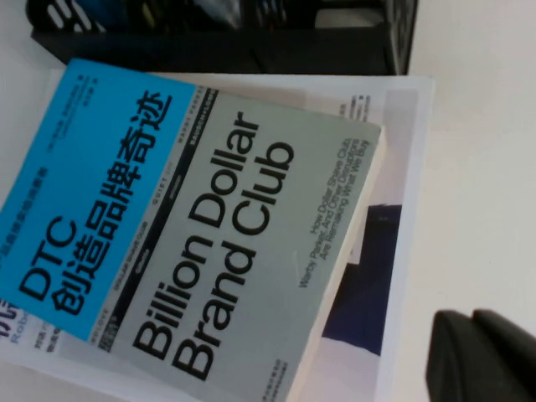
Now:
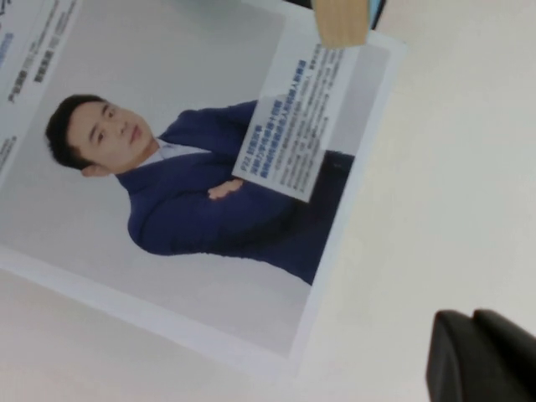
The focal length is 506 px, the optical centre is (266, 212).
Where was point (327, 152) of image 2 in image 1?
[368, 207]
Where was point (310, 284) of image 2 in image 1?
[378, 355]
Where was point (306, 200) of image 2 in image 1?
[358, 261]
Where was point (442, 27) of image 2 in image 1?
[479, 53]
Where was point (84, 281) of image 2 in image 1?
[152, 388]
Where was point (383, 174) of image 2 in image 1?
[450, 219]
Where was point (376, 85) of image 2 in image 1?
[407, 128]
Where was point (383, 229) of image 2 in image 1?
[466, 280]
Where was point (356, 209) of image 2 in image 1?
[428, 263]
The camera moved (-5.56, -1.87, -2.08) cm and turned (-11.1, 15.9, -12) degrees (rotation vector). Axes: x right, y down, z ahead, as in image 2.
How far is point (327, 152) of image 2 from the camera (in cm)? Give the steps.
Match in image 1: (368, 207)
Lens distortion: small
Without the rotation = (368, 207) rotated by (11.1, -15.9, 12) degrees = (236, 115)
Disparity in x = 236 - 327 = -91 px
Pixels from centre = 236 - 266 = -30 px
Depth = (focal length · move right - pixels from centre · move ahead) / disparity = (506 · (-5.56) - (-30) · (-2.08)) / (-91) = (-2813.36 - 62.4) / (-91) = -2875.76 / (-91) = 31.6 cm
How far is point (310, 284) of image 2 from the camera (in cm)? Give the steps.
Match in image 1: (378, 355)
Lens distortion: small
Without the rotation = (378, 355) rotated by (11.1, -15.9, 12) degrees = (214, 257)
Disparity in x = 214 - 310 = -96 px
Pixels from centre = 214 - 266 = -52 px
Depth = (focal length · move right - pixels from centre · move ahead) / disparity = (506 · (-5.56) - (-52) · (-2.08)) / (-96) = (-2813.36 - 108.16) / (-96) = -2921.52 / (-96) = 30.4 cm
